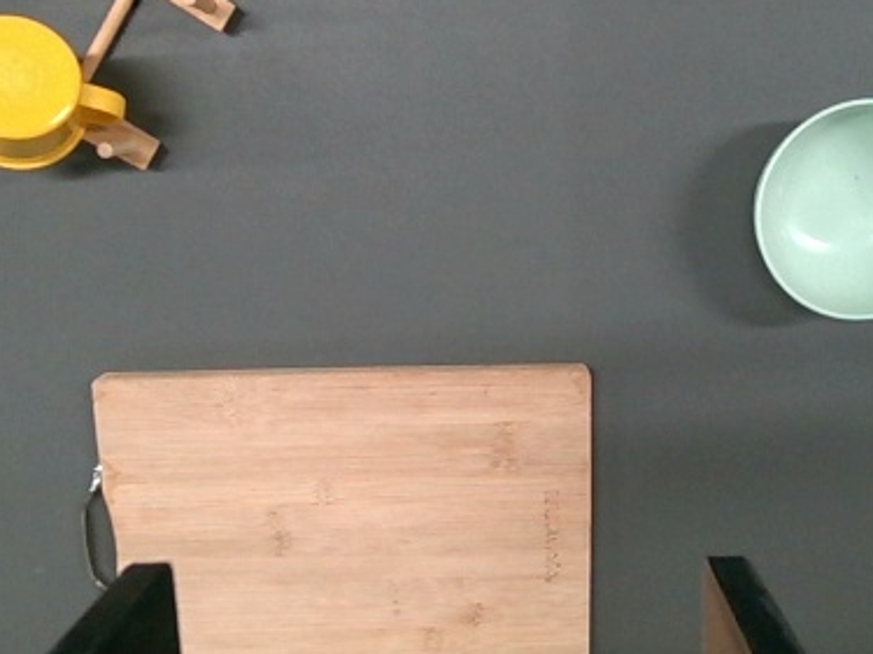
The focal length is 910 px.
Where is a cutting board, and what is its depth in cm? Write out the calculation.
Location: (371, 534)
Edges: (117, 537), (590, 528)
Size in pixels = √((590 − 117)² + (537 − 528)²) = 473 px
Real size ≈ 32.3 cm
Depth = focal length × real size ÷ size in pixels = 910 × 32.3 ÷ 473 = 62.1 cm
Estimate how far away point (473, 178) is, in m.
0.588
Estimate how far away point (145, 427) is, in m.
0.599
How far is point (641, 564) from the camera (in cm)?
63.8
